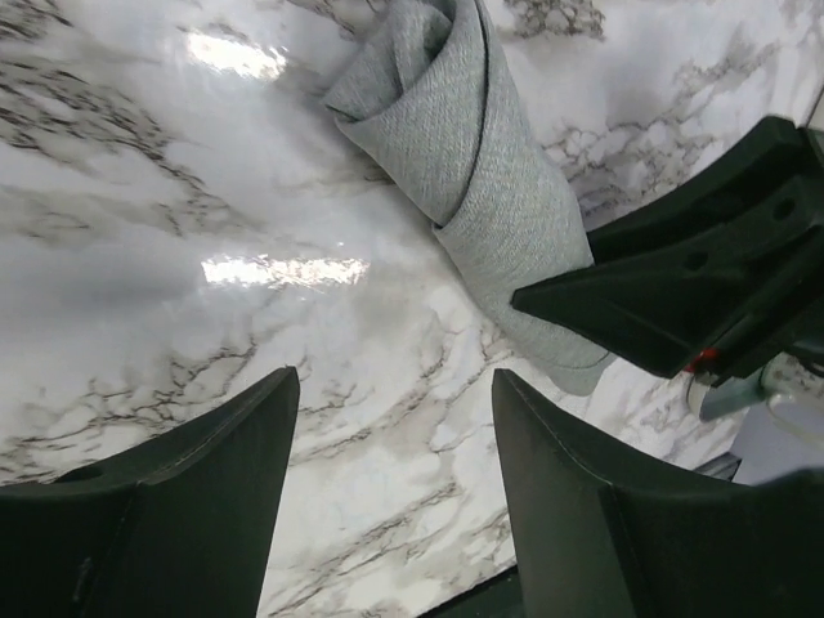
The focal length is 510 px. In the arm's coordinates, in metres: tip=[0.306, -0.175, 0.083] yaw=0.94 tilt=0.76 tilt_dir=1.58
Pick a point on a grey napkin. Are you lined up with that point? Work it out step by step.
Grey napkin: pixel (425, 99)
Spot straight below the gripper: (296, 304)
Error right in the image ~ 0.037 m
Error up in the image ~ 0.074 m
Image right, in the arm's axes = (cos(yaw), sin(yaw)) = (cos(0.94), sin(0.94)) = (0.590, 0.808)
Image up, in the arm's axes = (-sin(yaw), cos(yaw)) = (-0.808, 0.590)
Move = error right * image right + error up * image up = 0.037 * (0.590, 0.808) + 0.074 * (-0.808, 0.590) = (-0.038, 0.074) m
New position = tip + move = (0.306, -0.175) + (-0.038, 0.074) = (0.268, -0.101) m
Distance to move = sqrt((-0.038)**2 + 0.074**2) = 0.083 m
Lined up (within 0.02 m)? 0.083 >= 0.02, so no
